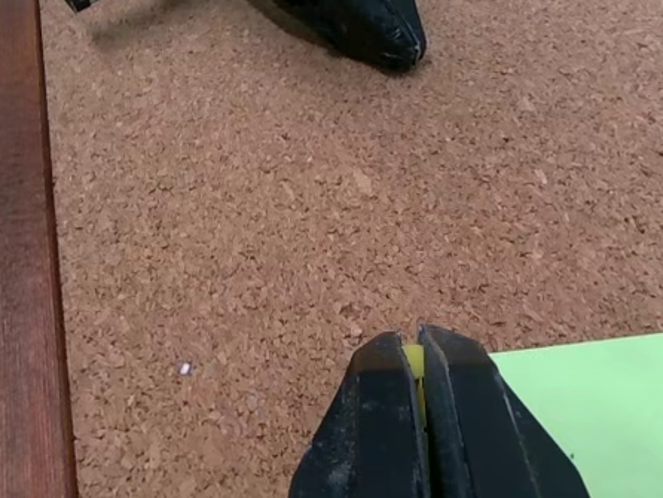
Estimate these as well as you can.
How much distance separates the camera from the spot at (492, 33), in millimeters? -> 170 millimeters, roughly.
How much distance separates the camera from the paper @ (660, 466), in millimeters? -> 93 millimeters, roughly.
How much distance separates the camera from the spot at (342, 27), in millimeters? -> 159 millimeters, roughly.
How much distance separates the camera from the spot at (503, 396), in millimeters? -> 74 millimeters, roughly.
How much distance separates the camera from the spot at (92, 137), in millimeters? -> 152 millimeters, roughly.
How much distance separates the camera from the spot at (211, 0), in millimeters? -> 189 millimeters, roughly.
